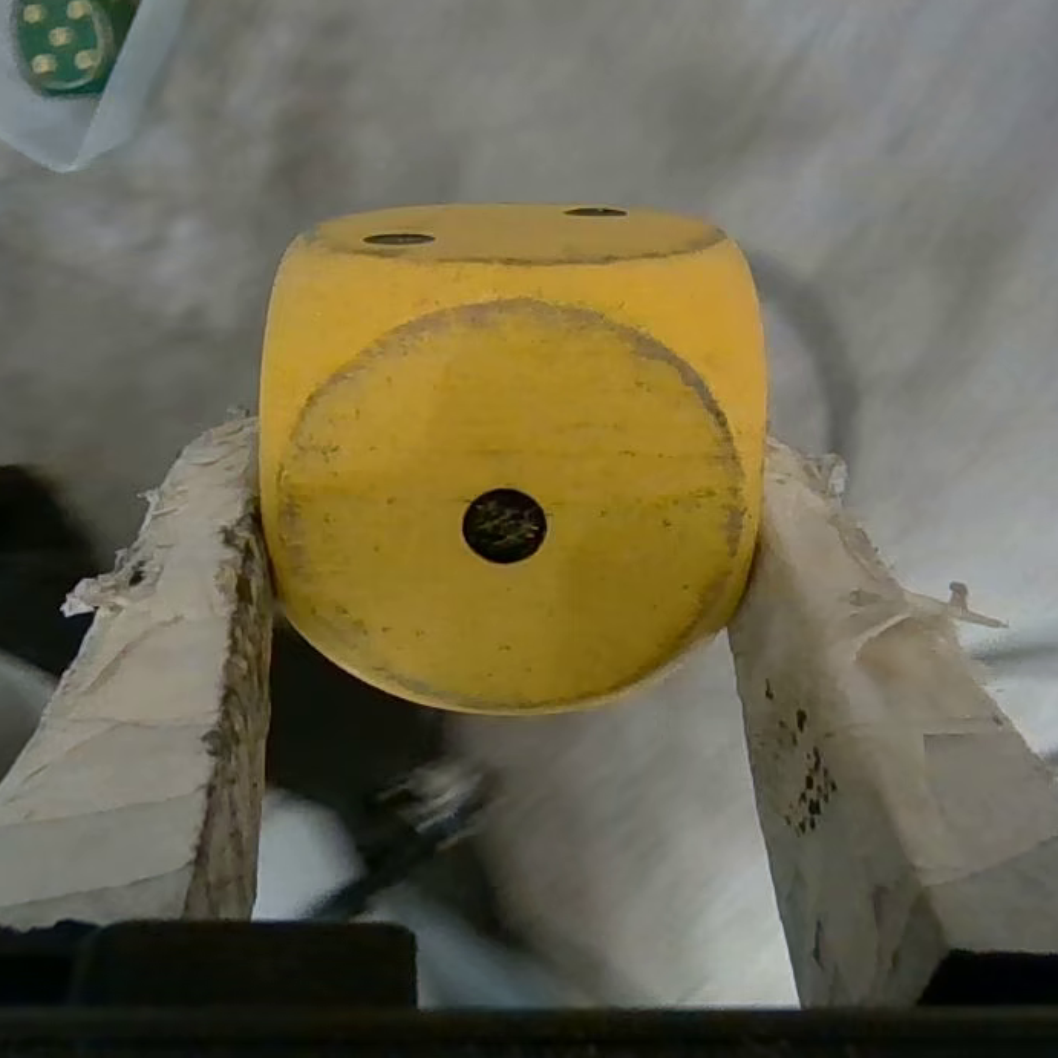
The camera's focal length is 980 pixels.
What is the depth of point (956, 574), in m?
0.560
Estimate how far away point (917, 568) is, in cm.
56.2
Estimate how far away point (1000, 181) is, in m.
0.487
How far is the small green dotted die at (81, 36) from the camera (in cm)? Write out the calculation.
True size ≈ 5.3 cm
Opposite edges: (14, 36), (124, 36)
Size in pixels = 124 − 14 = 110 px
Distance from the camera = focal length × true size / size in pixels = 980 × 5.3 / 110 = 47.2 cm
